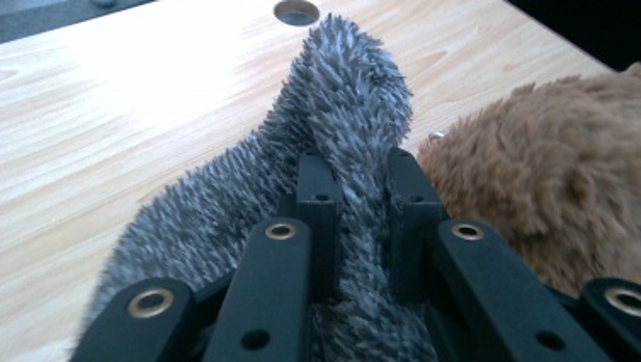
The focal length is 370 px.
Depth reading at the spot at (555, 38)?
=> 427 mm.
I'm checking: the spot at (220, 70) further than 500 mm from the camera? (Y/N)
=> N.
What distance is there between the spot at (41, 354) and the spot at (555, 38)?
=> 552 mm.
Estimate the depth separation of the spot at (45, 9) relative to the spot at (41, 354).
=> 1087 mm.
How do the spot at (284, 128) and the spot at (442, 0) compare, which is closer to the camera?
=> The spot at (284, 128).
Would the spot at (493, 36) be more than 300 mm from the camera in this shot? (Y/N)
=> Y.
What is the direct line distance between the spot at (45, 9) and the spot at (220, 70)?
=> 1373 mm.
